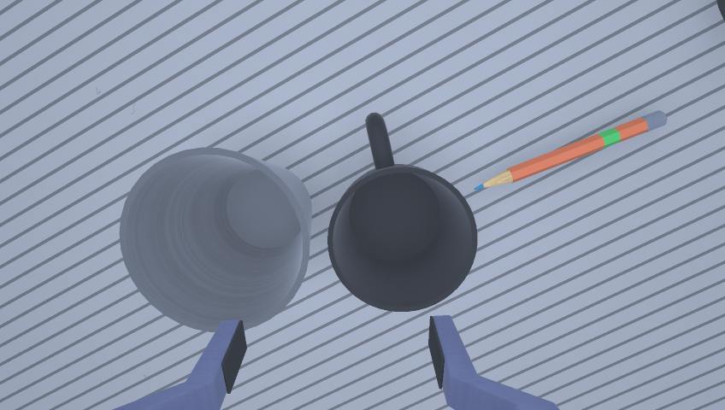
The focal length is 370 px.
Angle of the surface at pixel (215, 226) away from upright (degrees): 9 deg
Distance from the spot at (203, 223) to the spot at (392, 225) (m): 0.115 m
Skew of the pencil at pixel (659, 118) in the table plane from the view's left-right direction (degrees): 22 deg
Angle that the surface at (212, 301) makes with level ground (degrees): 81 deg
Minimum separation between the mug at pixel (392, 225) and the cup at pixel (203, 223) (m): 0.008 m
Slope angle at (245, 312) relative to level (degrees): 81 deg
